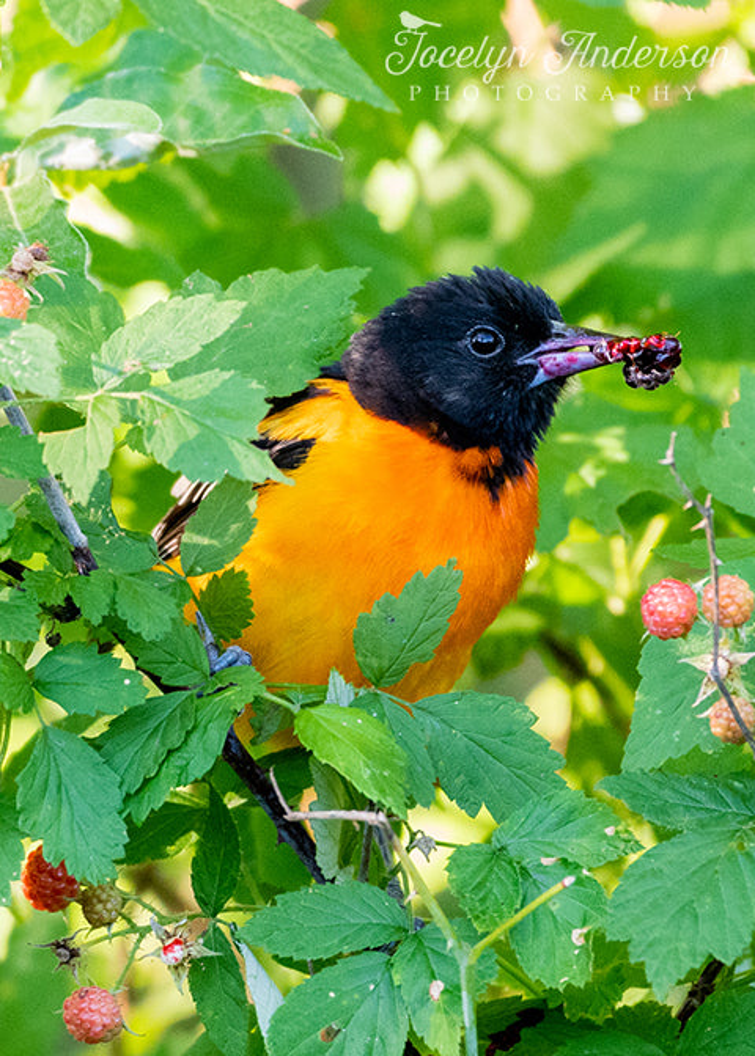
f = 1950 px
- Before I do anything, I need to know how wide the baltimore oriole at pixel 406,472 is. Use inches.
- 1.9 inches.
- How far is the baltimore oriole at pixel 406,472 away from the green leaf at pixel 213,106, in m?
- 0.069 meters.
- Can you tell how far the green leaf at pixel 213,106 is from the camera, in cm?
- 30.0 centimeters.
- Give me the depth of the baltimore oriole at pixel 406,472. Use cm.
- 32.9 centimeters.
